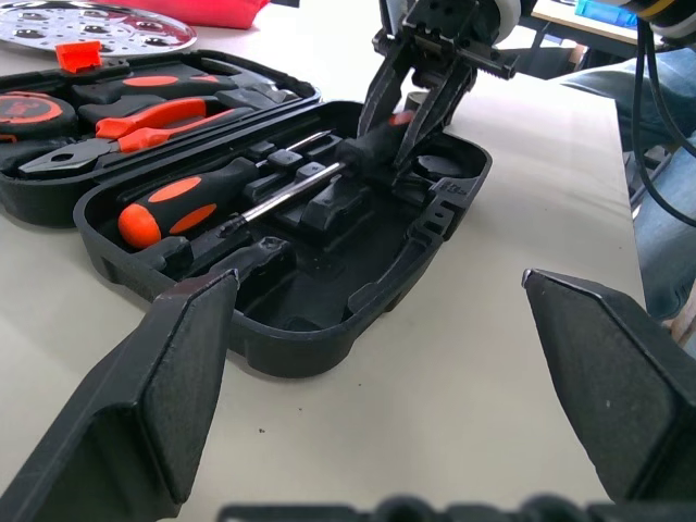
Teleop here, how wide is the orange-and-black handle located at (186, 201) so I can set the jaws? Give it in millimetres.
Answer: 22 mm.
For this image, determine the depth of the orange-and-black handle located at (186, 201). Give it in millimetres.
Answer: 197 mm.
